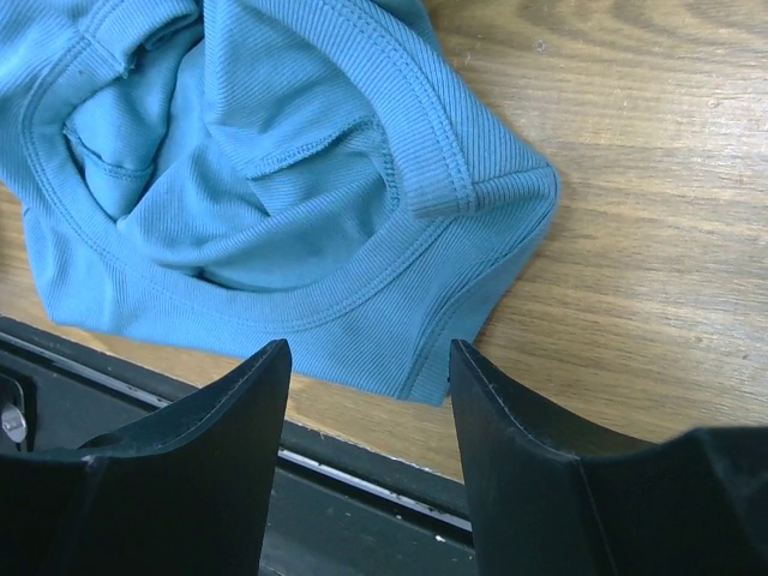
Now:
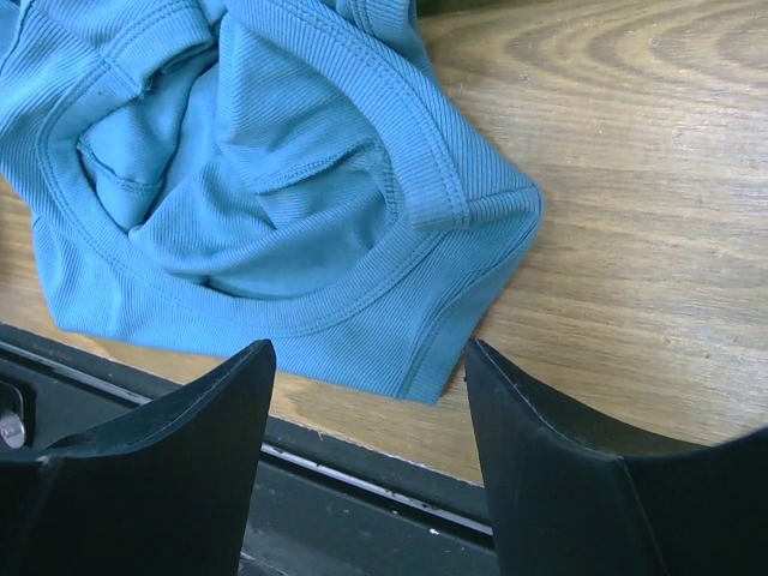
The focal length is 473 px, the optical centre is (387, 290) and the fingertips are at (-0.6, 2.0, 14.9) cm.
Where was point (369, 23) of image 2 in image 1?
out of view
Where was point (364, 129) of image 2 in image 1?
[362, 105]
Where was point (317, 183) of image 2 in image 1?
[312, 166]
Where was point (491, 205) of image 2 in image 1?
[500, 188]
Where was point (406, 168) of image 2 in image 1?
[404, 147]
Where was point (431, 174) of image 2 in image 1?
[432, 154]
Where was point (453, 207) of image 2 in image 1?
[456, 190]
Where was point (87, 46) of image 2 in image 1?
[64, 20]
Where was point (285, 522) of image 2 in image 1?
[285, 523]
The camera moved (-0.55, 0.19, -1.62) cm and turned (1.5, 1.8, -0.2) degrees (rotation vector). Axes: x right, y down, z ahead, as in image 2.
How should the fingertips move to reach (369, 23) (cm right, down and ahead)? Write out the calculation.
In image 1: out of view, so can't triangulate
Depth ~ 15.5 cm
Right of the camera ~ -0.6 cm
Down from the camera ~ -8.9 cm
From the fingertips = (right, down, depth) - fingertips = (-0.6, -8.9, 15.5) - (-0.6, 2.0, 14.9) = (0.0, -10.9, 0.6) cm
Between the fingers? no
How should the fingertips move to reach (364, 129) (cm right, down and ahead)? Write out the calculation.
In image 1: (362, 105)
Lens distortion: small
Corrected for the turn = (362, 105) rotated by (-1.5, -1.8, 0.2) degrees = (348, 119)
Disparity in x = 348 - 364 = -16 px
Pixels from centre = 348 - 387 = -39 px
Depth = (focal length * move right - pixels from centre * move ahead) / disparity = (473 * (-0.55) - (-39) * (-1.62)) / (-16) = (-260.15 - 63.18) / (-16) = -323.33 / (-16) = 20.2 cm
Right of the camera = (x - centre x) * depth / focal length = (364 - 387) * 20.2 / 473 = -1.0 cm
Down from the camera = (y - centre y) * depth / focal length = (129 - 290) * 20.2 / 473 = -6.9 cm
From the fingertips = (right, down, depth) - fingertips = (-1.0, -6.9, 20.2) - (-0.6, 2.0, 14.9) = (-0.4, -8.9, 5.3) cm
Between the fingers? no
